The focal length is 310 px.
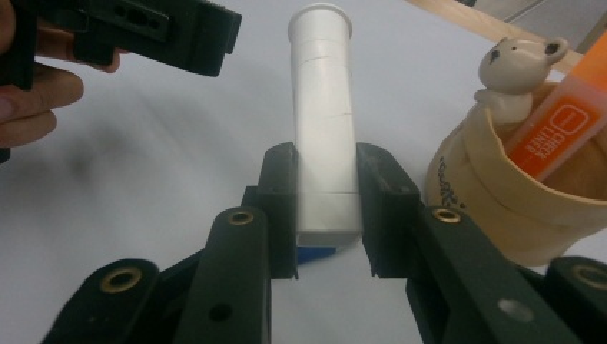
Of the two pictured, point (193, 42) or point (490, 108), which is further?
point (490, 108)

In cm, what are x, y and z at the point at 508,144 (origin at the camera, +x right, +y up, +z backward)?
(11.2, 1.5, -16.9)

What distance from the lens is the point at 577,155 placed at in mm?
157

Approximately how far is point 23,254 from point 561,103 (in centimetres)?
28.5

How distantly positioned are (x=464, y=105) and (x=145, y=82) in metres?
0.275

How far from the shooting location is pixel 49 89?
0.512 feet

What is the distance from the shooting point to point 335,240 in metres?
0.086

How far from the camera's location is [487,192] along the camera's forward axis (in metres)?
0.138

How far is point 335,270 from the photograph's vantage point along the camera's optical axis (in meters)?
0.172

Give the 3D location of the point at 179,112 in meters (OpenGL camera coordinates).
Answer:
(-0.098, 0.047, -0.246)

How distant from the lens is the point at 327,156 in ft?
0.278

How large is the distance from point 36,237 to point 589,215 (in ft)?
0.877

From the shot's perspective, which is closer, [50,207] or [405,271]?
[405,271]

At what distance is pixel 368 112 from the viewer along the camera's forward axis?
0.255 meters

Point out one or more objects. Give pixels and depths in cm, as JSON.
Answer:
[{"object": "tube", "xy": [325, 121], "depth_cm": 8.9}]

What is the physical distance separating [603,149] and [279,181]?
0.165m

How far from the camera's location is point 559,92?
0.146 meters

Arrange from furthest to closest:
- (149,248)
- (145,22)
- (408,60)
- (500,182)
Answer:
1. (408,60)
2. (149,248)
3. (500,182)
4. (145,22)
